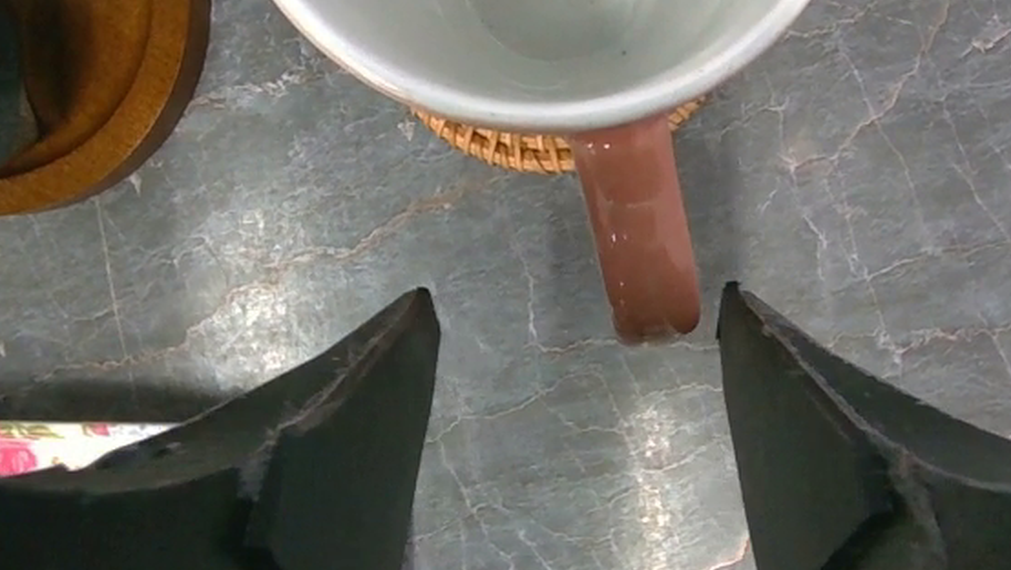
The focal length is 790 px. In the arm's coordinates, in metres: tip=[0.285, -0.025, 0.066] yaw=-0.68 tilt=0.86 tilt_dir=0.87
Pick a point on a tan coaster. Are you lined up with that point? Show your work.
Tan coaster: at (542, 156)
Where the gripper would land if lowered vertically: (575, 276)
Error right in the picture ≈ -0.008 m
Error up in the picture ≈ 0.032 m
Picture right, in the arm's axes = (cos(yaw), sin(yaw)) = (cos(-0.68), sin(-0.68)) = (0.778, -0.629)
Picture up, in the arm's axes = (-sin(yaw), cos(yaw)) = (0.629, 0.778)
Move = error right * picture right + error up * picture up = -0.008 * (0.778, -0.629) + 0.032 * (0.629, 0.778) = (0.014, 0.030) m
New position = tip + move = (0.285, -0.025) + (0.014, 0.030) = (0.299, 0.005) m
Length of the move = sqrt(0.014^2 + 0.030^2) = 0.033 m
Lined up (within 0.02 m)? 0.033 >= 0.02, so no
